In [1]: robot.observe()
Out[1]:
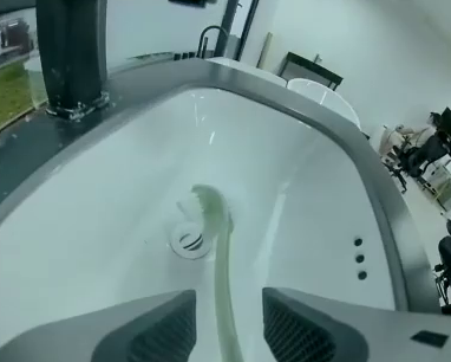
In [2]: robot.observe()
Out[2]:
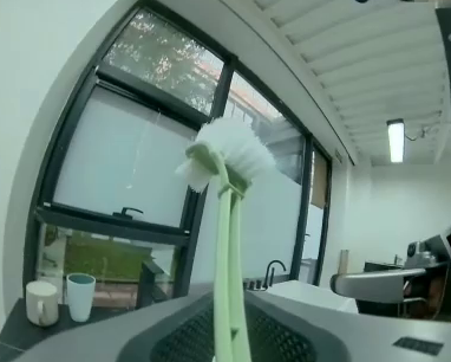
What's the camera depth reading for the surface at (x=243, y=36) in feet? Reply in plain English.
Its depth is about 6.0 feet.
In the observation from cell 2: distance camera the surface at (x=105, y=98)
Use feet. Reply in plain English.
About 4.0 feet.
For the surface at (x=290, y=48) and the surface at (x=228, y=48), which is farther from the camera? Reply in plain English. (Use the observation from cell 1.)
That would be the surface at (x=290, y=48).
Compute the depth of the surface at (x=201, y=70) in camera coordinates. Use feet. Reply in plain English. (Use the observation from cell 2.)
Estimated at 6.0 feet.
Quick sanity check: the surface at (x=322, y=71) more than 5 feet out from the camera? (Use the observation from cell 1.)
yes
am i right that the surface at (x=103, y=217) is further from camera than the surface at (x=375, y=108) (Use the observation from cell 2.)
no
